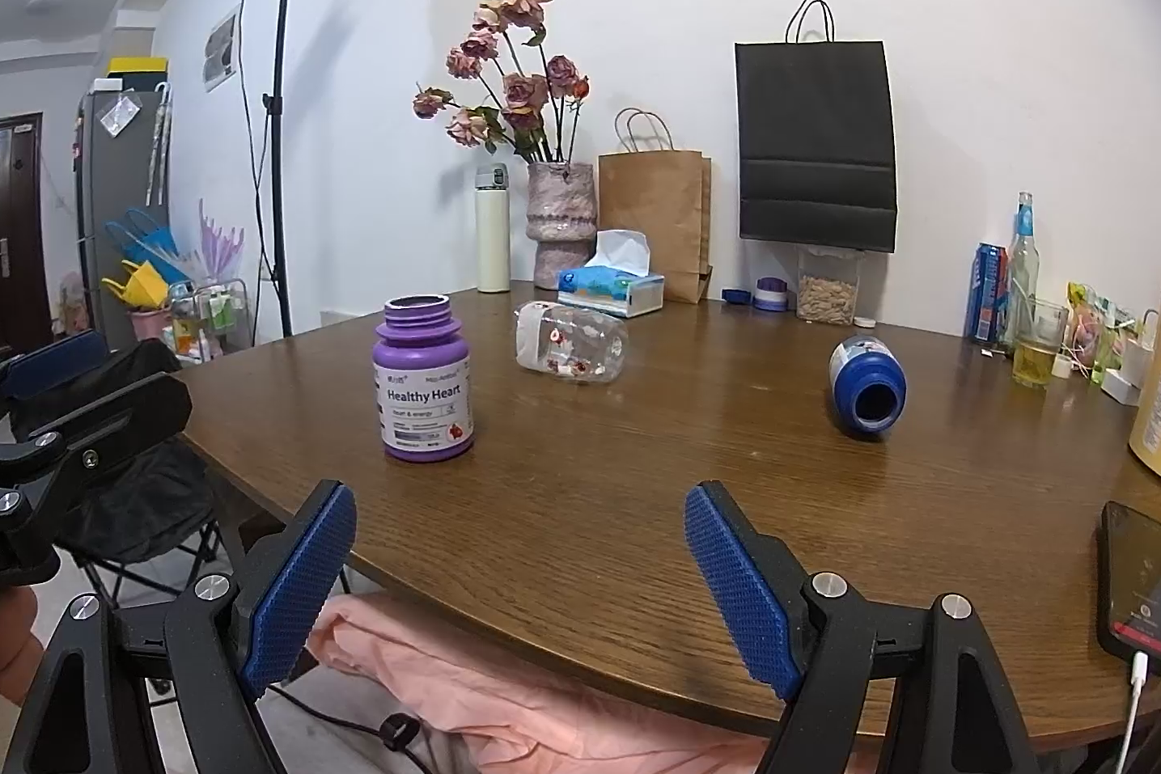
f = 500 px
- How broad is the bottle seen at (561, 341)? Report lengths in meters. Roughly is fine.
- The physical width of the bottle seen at (561, 341) comes out to 0.06 m.
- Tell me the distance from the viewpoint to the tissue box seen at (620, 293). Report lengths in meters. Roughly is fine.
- Along the camera's viewing axis, the tissue box seen at (620, 293) is 0.69 m out.
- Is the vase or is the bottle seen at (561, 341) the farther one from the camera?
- Between the vase and the bottle seen at (561, 341), the object deeper in the scene is the vase.
